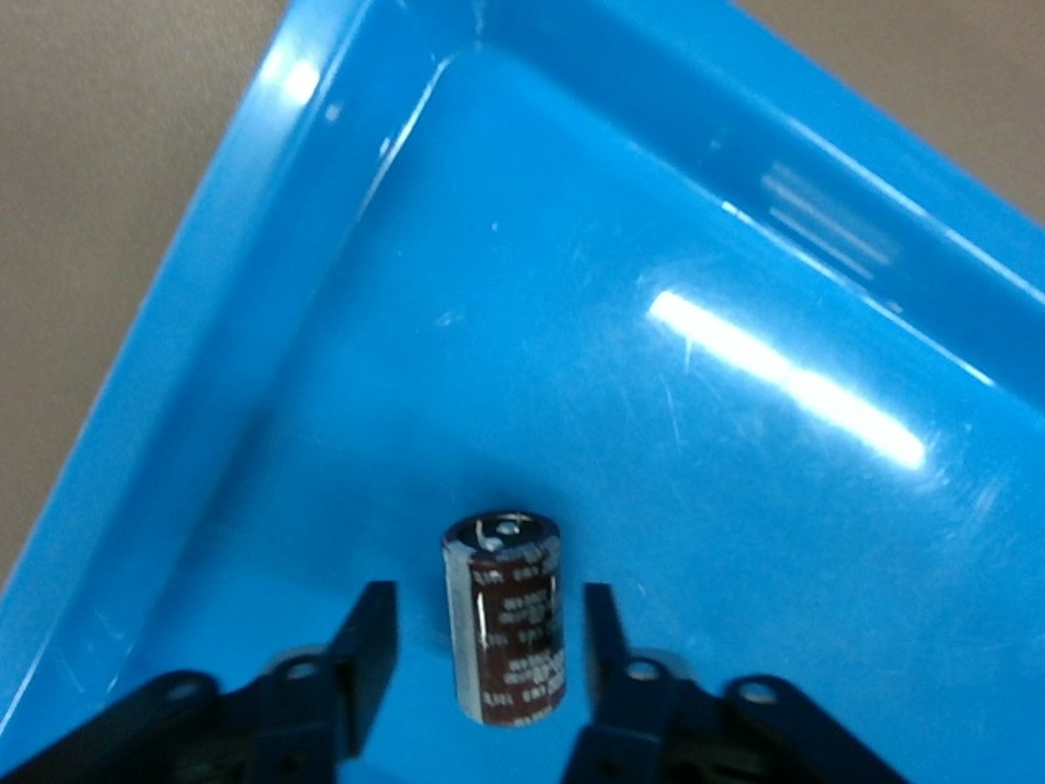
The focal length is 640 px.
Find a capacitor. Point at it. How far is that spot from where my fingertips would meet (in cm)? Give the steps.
Where the fingertips would meet: at (488, 638), depth ≈ 16.4 cm
Capacitor: at (498, 554), depth ≈ 15.2 cm
Ahead = object depth - fingertip depth = 15.2 - 16.4 = -1.2 cm
Right of the fingertips ≈ 0.3 cm
Down from the fingertips ≈ -2.5 cm
Straight-line distance = √(ahead² + right² + down²) = √((-1.2)² + 0.3² + (-2.5)²) = 2.8 cm
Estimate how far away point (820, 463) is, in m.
0.173
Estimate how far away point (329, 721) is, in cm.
9.4
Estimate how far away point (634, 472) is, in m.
0.172
